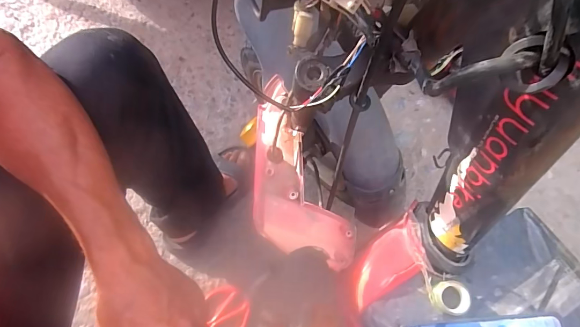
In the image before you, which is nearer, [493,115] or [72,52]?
[493,115]

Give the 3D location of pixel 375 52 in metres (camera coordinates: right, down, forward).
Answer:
(0.064, -0.082, 0.271)

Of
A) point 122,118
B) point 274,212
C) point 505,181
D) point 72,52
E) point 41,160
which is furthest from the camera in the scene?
point 274,212

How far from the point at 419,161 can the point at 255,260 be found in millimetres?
457

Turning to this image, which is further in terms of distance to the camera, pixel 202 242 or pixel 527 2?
pixel 202 242

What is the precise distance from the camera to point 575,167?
2.791 ft

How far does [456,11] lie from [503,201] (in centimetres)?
15.1

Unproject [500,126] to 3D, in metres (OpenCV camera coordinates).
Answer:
(0.133, -0.023, 0.230)

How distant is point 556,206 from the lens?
2.688 ft

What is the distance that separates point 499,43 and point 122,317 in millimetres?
352

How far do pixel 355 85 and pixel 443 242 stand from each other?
0.672 ft

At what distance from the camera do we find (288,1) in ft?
1.041

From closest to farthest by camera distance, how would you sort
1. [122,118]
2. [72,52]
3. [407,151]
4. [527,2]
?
[527,2]
[72,52]
[122,118]
[407,151]

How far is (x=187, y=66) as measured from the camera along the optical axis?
1018mm

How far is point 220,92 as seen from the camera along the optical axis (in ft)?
3.210

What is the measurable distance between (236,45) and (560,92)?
3.123 feet

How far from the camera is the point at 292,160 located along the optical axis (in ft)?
1.538

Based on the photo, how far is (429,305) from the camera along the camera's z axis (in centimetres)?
41.2

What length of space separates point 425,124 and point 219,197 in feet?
1.768

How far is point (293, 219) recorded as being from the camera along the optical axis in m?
0.507

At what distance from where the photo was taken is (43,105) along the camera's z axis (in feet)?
1.068

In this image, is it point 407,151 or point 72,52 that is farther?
point 407,151

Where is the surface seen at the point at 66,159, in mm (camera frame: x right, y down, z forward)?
(-203, -3, 328)
